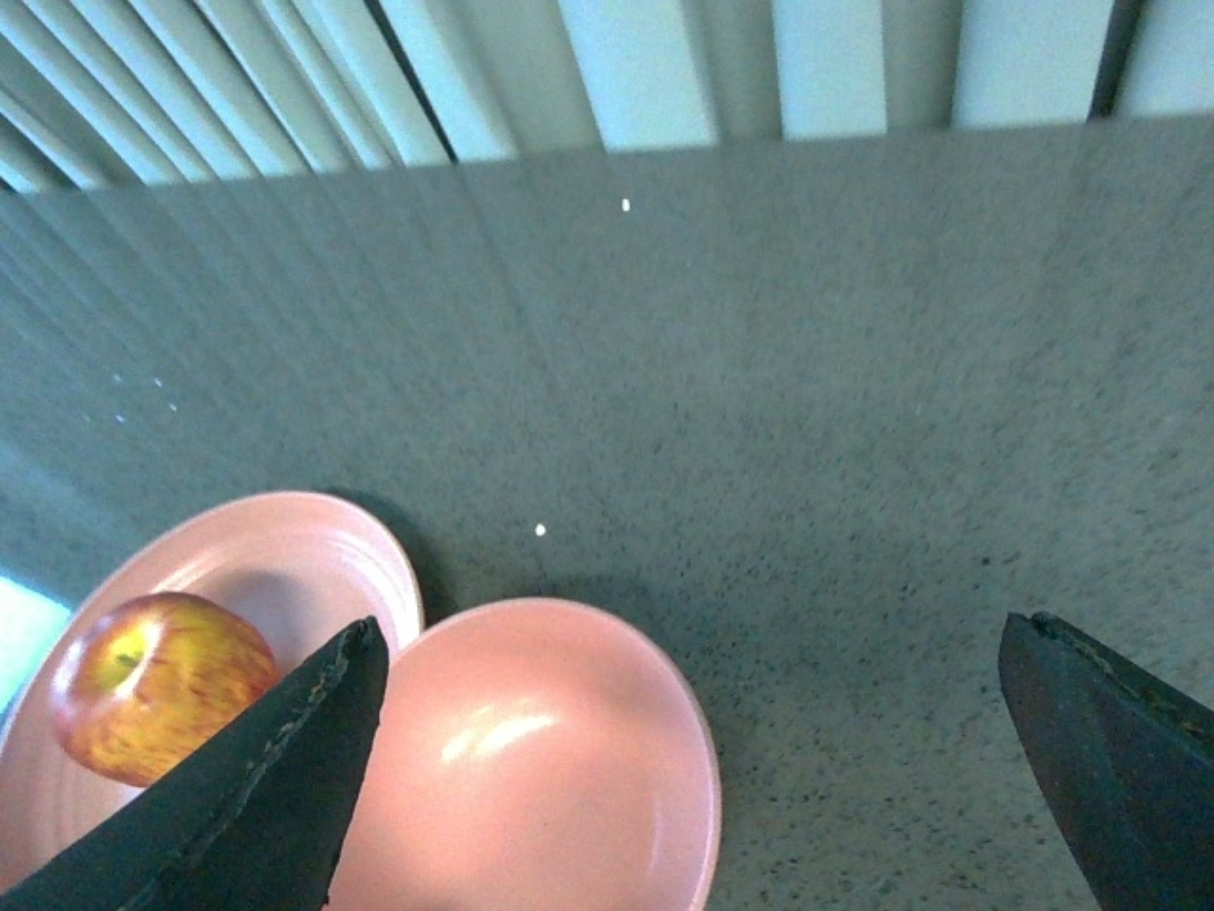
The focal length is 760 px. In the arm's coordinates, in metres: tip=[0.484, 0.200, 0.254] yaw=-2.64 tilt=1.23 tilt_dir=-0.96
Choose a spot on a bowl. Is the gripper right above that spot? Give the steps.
Bowl: pixel (530, 760)
Going straight down, the gripper lands at: (792, 893)
Error right in the picture ≈ -0.090 m
Error up in the picture ≈ 0.048 m
Picture right, in the arm's axes = (cos(yaw), sin(yaw)) = (cos(-2.64), sin(-2.64)) = (-0.877, -0.481)
Picture up, in the arm's axes = (-sin(yaw), cos(yaw)) = (0.481, -0.877)
Move = error right · picture right + error up · picture up = -0.090 · (-0.877, -0.481) + 0.048 · (0.481, -0.877) = (0.102, 0.001) m
Goal = tip + move = (0.484, 0.200) + (0.102, 0.001) = (0.586, 0.201) m
Length of the move = √(0.102² + 0.001²) = 0.102 m
Lined up (within 0.02 m)? 0.102 ≥ 0.02, so no
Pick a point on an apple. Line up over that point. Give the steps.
Apple: pixel (154, 684)
Going straight down, the gripper lands at: (792, 893)
Error right in the picture ≈ -0.210 m
Error up in the picture ≈ 0.063 m
Picture right, in the arm's axes = (cos(yaw), sin(yaw)) = (cos(-2.64), sin(-2.64)) = (-0.877, -0.481)
Picture up, in the arm's axes = (-sin(yaw), cos(yaw)) = (0.481, -0.877)
Move = error right · picture right + error up · picture up = -0.210 · (-0.877, -0.481) + 0.063 · (0.481, -0.877) = (0.214, 0.046) m
Goal = tip + move = (0.484, 0.200) + (0.214, 0.046) = (0.698, 0.246) m
Length of the move = √(0.214² + 0.046²) = 0.219 m
Lined up before moving (within 0.02 m)? 0.219 ≥ 0.02, so no
